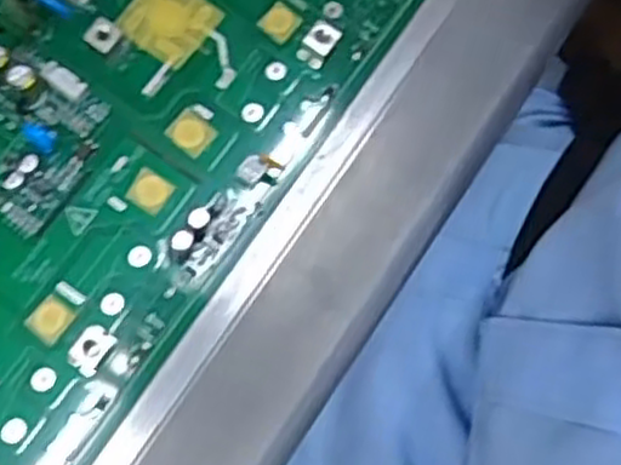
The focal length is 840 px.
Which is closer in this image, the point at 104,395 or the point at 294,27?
the point at 104,395

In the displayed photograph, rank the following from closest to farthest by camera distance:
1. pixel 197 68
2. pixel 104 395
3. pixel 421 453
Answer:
pixel 104 395
pixel 197 68
pixel 421 453

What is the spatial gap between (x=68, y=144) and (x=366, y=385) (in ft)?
0.550

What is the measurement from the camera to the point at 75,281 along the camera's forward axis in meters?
0.269

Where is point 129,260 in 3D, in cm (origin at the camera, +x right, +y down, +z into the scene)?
(-5.9, 0.9, 27.3)

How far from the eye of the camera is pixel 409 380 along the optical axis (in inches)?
14.36

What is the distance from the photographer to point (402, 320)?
0.369 metres

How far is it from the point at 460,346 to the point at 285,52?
14.8cm

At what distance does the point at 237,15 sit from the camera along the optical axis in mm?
298

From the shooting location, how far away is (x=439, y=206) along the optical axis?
0.288 meters

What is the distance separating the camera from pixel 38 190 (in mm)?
272

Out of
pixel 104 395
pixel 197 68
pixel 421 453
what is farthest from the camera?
pixel 421 453

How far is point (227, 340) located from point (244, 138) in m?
0.071

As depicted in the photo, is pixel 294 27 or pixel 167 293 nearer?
pixel 167 293

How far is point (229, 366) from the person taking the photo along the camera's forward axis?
263 millimetres

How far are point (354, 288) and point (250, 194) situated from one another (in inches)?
1.86

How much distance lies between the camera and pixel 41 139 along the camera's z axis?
26.8 centimetres

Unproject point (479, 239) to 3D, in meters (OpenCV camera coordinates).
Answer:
(0.074, 0.002, 0.390)

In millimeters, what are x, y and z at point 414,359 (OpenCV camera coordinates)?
(42, 53, 366)

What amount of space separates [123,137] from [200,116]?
28 millimetres

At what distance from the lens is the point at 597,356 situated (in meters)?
0.251

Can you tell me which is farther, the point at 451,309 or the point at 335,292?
the point at 451,309

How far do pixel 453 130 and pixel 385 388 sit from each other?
0.410 ft
